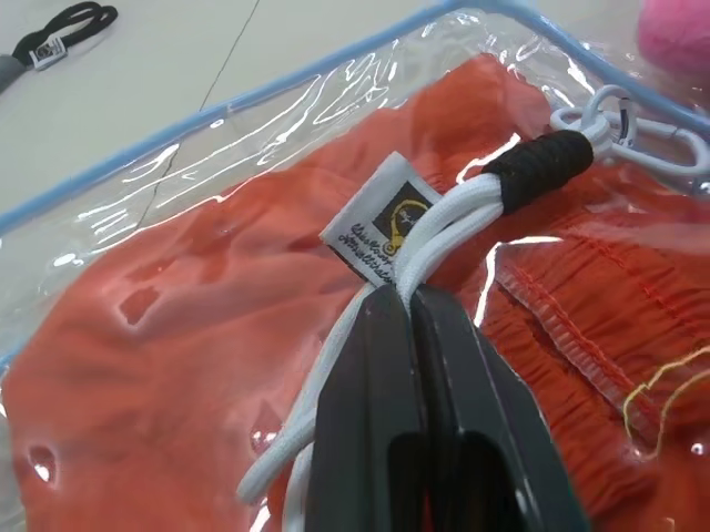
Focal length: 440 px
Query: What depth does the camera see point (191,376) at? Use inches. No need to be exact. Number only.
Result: 4
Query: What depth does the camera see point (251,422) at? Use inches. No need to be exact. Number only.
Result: 4
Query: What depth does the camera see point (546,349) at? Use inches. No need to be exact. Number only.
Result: 4
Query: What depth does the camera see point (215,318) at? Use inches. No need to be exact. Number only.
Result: 5
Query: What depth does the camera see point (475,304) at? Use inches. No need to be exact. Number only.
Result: 4
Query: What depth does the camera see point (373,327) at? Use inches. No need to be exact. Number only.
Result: 3
